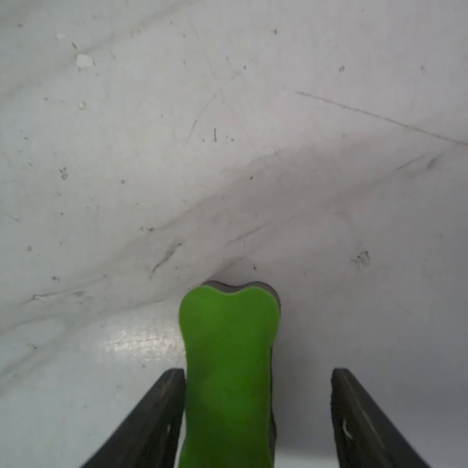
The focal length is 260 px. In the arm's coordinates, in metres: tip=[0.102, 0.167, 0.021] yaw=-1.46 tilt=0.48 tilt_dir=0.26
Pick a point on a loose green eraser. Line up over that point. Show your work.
Loose green eraser: at (229, 365)
Going straight down, the gripper lands at: (259, 383)
Gap right in the picture ≈ -0.009 m
Gap up in the picture ≈ 0.010 m
Picture right, in the arm's axes = (cos(yaw), sin(yaw)) = (cos(-1.46), sin(-1.46)) = (0.111, -0.994)
Picture up, in the arm's axes = (-sin(yaw), cos(yaw)) = (0.994, 0.111)
Move = gap right * picture right + gap up * picture up = -0.009 * (0.111, -0.994) + 0.010 * (0.994, 0.111) = (0.009, 0.010) m
New position = tip + move = (0.102, 0.167) + (0.009, 0.010) = (0.111, 0.177) m
Distance to move = sqrt(0.009^2 + 0.010^2) = 0.013 m
Lined up before the move (within 0.02 m)? 0.013 < 0.02, so yes
